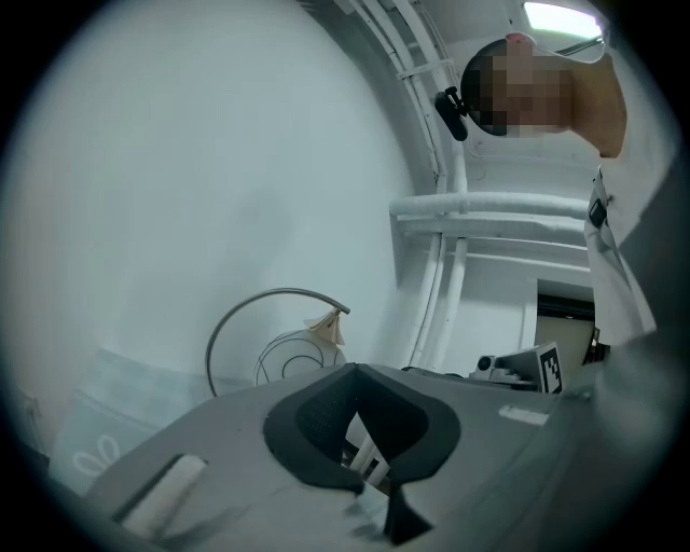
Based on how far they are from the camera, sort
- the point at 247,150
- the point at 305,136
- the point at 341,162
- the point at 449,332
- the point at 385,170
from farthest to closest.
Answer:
the point at 385,170 > the point at 449,332 > the point at 341,162 > the point at 305,136 > the point at 247,150

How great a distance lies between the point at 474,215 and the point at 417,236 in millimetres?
557

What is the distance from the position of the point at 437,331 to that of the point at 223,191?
4.306 feet

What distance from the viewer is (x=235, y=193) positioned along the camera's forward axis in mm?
432

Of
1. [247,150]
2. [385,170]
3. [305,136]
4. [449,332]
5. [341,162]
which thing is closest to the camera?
[247,150]

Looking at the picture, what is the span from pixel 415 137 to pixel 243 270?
2050 millimetres

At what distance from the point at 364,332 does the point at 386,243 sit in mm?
678

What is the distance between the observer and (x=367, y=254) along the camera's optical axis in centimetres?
102.1

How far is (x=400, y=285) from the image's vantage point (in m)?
1.446

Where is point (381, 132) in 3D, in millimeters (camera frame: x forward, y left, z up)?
(1027, -266, 1138)

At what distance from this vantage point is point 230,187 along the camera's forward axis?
0.415 m

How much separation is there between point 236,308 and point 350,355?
0.770 m

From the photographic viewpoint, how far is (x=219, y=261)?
428 mm

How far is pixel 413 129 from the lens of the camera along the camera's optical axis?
1328 mm

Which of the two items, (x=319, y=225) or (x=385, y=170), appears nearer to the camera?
(x=319, y=225)

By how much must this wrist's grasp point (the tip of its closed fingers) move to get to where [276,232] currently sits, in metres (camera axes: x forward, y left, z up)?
(0.455, 0.271, 0.214)

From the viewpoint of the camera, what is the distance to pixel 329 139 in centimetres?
68.2

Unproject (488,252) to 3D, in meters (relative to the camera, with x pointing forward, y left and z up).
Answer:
(1.112, -1.190, 0.193)

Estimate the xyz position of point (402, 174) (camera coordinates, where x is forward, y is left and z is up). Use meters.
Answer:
(1.345, -0.519, 0.958)

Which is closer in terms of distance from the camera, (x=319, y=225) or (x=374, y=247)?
(x=319, y=225)

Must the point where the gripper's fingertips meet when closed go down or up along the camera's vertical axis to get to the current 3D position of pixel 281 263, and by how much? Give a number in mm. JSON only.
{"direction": "up", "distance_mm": 100}

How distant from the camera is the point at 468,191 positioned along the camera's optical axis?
4.021ft

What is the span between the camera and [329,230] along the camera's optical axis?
76.2cm

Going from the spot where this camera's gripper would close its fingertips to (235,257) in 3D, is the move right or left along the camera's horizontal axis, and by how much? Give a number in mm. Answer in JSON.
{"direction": "left", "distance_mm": 370}

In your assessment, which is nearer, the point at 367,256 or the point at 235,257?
the point at 235,257

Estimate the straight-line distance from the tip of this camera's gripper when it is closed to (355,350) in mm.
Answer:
1023

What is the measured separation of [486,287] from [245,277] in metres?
1.531
